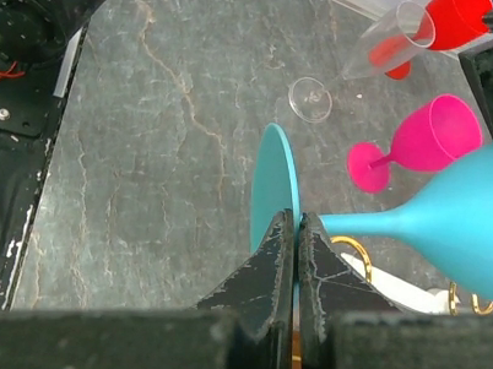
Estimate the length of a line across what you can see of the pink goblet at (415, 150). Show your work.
True size ≈ 6.3 cm
Edges: (401, 125), (427, 171)
Size in pixels = √((427 − 401)² + (171 − 125)²) = 53 px
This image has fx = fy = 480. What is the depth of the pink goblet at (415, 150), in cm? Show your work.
Depth = focal length × true size ÷ size in pixels = 480 × 6.3 ÷ 53 = 57.1 cm
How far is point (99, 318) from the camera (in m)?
0.035
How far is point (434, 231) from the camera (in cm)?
18.1
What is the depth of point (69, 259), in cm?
46.0
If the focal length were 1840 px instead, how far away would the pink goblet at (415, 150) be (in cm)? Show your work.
Depth = focal length × true size ÷ size in pixels = 1840 × 6.3 ÷ 53 = 218.7 cm
